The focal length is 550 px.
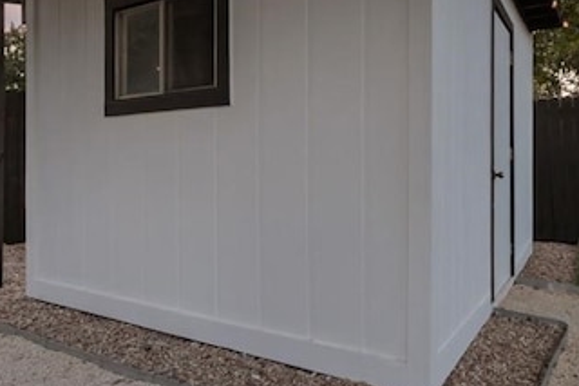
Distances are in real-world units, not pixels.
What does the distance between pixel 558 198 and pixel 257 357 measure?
5184mm

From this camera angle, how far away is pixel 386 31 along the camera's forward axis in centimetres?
253

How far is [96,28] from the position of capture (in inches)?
154

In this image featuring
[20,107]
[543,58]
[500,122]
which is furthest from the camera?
[543,58]

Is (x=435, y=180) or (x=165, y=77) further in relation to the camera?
(x=165, y=77)

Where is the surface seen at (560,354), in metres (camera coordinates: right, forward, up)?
(1.57, 3.25, -0.91)

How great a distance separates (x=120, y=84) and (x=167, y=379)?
1954 mm

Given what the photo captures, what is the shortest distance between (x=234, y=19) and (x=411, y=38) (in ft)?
3.72

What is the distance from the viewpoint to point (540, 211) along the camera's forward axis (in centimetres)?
701

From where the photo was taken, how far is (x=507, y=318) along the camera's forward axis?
12.7ft

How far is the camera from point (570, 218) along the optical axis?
6819 millimetres

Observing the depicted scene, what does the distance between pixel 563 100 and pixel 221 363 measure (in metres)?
5.68

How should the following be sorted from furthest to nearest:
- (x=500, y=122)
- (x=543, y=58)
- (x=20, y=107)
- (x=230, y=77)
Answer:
(x=543, y=58) > (x=20, y=107) > (x=500, y=122) > (x=230, y=77)

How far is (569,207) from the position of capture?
681 cm

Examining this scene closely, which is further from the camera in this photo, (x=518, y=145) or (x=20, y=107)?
(x=20, y=107)

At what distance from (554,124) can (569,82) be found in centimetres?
1104

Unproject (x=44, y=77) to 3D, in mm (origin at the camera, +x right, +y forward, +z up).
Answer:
(-1918, 4365, 930)

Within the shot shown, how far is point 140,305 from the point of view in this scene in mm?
3848

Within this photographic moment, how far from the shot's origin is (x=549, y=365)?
3.04 m

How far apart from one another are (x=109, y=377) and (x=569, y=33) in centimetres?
895

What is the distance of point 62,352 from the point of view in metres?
3.46

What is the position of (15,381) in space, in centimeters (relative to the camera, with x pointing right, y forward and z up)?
(-139, 307, -93)

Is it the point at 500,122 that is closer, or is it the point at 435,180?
the point at 435,180
